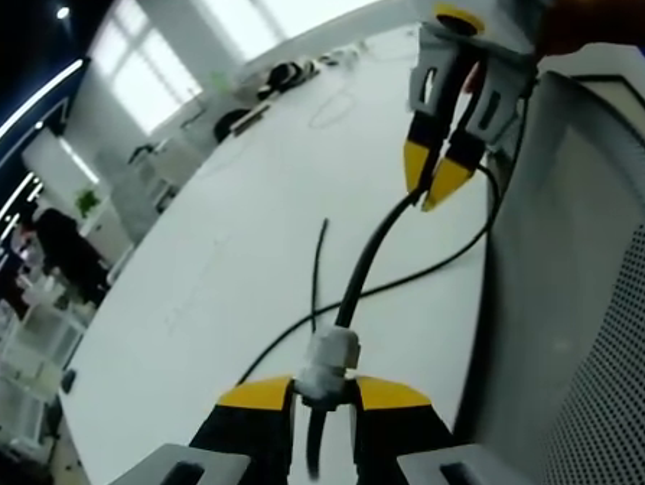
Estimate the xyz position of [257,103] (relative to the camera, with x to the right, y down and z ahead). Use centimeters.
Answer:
(-37.3, -80.2, 160.3)

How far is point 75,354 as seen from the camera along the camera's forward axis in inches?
31.41

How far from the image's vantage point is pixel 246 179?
0.892 metres

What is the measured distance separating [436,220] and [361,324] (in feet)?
0.614

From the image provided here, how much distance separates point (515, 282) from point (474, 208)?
5.78 inches

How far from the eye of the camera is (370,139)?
2.227 feet

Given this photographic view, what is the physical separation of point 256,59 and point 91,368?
8.467 ft

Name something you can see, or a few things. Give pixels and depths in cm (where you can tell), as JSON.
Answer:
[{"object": "gland", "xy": [329, 360], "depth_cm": 10.4}, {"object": "black cable", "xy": [377, 246]}]

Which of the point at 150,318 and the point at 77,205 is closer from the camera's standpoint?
the point at 150,318

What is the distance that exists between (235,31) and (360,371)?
9.205 ft

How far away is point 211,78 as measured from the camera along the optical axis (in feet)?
8.438

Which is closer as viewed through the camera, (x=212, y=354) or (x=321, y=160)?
(x=212, y=354)

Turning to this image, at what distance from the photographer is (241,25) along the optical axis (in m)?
2.071

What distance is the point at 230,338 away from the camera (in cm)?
47.9

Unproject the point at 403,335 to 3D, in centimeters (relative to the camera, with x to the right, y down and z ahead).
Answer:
(9.6, 11.0, 34.0)

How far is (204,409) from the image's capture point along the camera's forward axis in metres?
0.400

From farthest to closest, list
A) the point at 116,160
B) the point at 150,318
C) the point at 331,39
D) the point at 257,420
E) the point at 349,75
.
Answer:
1. the point at 116,160
2. the point at 331,39
3. the point at 349,75
4. the point at 150,318
5. the point at 257,420

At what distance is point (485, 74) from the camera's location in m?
0.157
